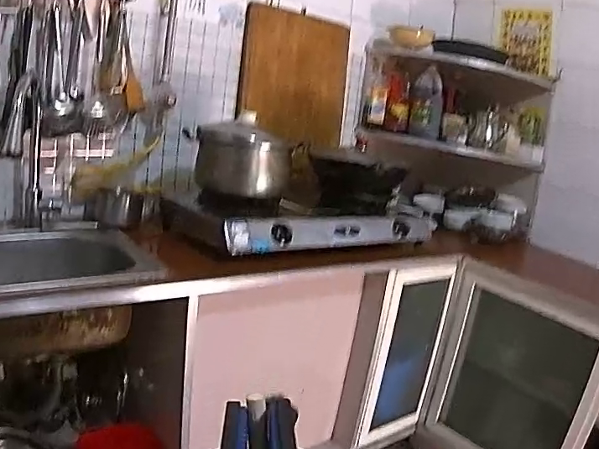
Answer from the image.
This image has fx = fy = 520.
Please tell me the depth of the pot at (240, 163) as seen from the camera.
1205 mm.
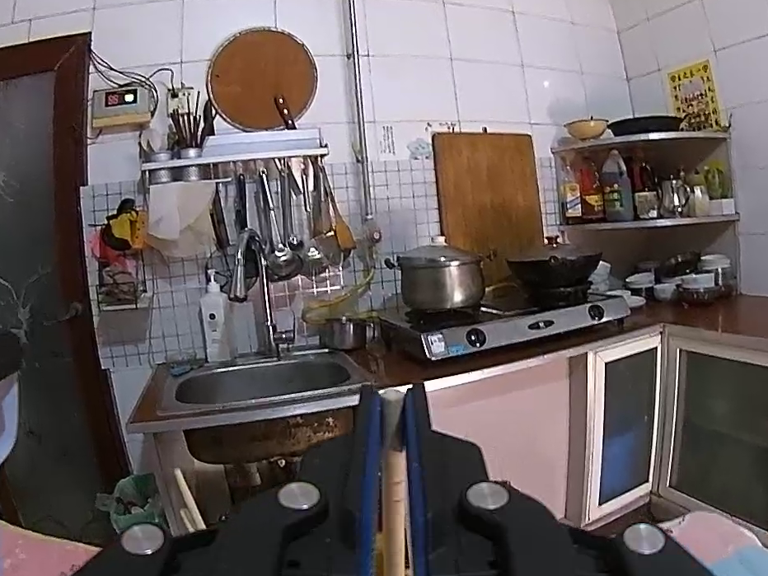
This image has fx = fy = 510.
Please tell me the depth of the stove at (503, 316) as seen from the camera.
1389 mm.
